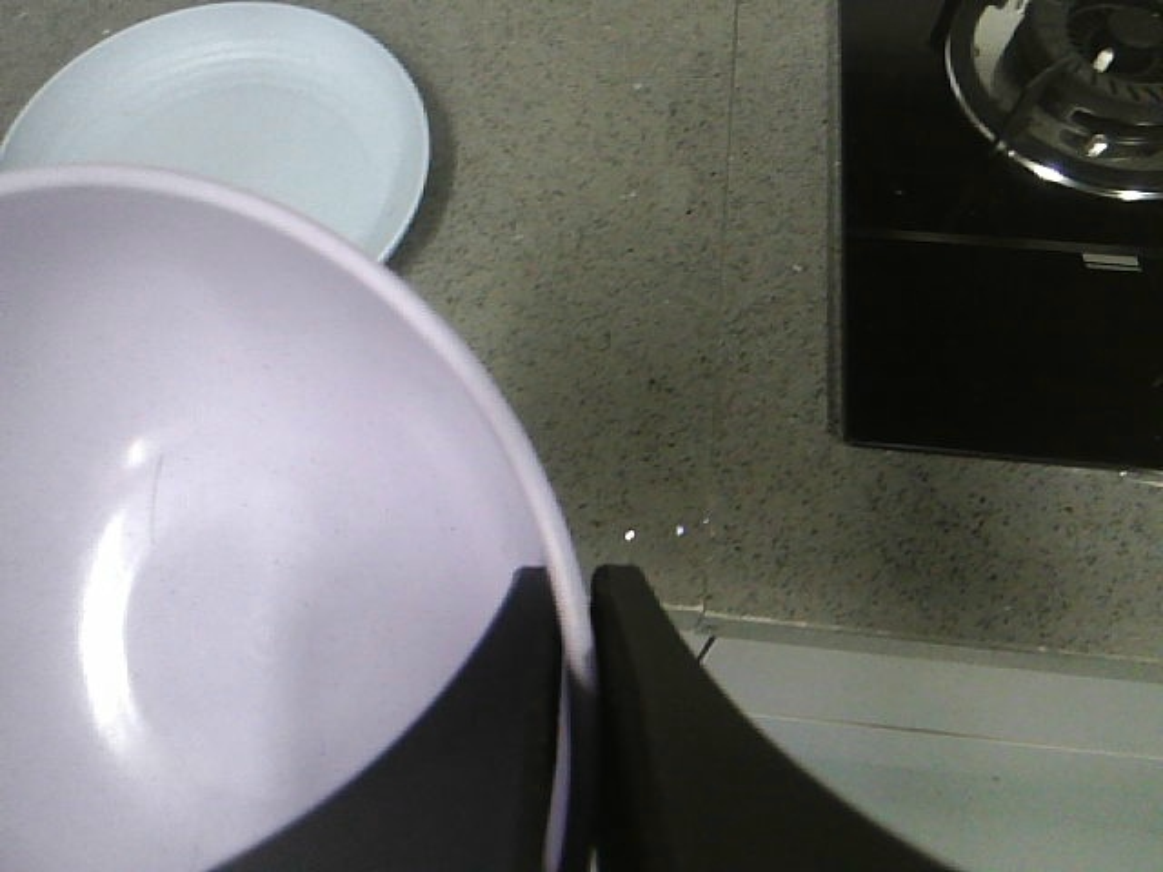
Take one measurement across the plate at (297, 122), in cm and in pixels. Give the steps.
Actual span ~ 20.8 cm
Edge pixels: (64, 67), (428, 154)
Span in pixels = sqrt((428 - 64)**2 + (154 - 67)**2) = 374 px
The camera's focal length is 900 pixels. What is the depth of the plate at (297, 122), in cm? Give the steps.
Distance = focal length * actual span / span in pixels = 900 * 20.8 / 374 = 50.1 cm
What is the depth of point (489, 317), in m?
0.45
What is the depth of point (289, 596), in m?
0.15
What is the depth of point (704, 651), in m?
0.38
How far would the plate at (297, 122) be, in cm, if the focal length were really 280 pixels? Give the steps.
Distance = focal length * actual span / span in pixels = 280 * 20.8 / 374 = 15.6 cm
